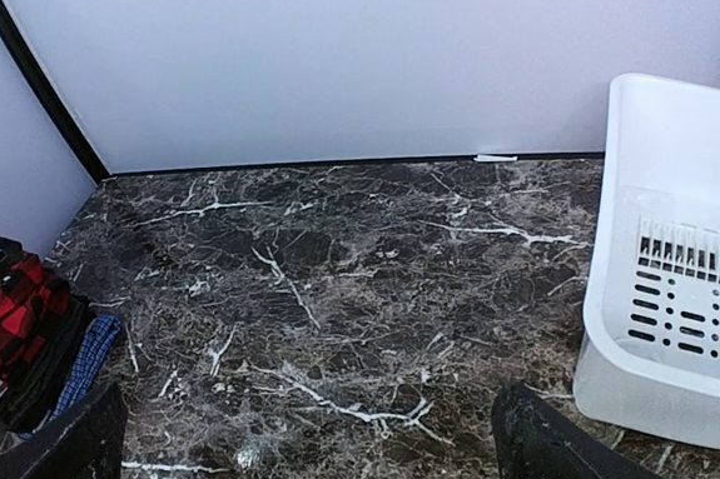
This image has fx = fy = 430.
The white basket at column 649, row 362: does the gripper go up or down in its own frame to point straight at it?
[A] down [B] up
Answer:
A
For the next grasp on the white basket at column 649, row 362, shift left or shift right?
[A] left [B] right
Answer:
B
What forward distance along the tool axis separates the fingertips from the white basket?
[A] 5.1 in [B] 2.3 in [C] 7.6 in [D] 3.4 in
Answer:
B
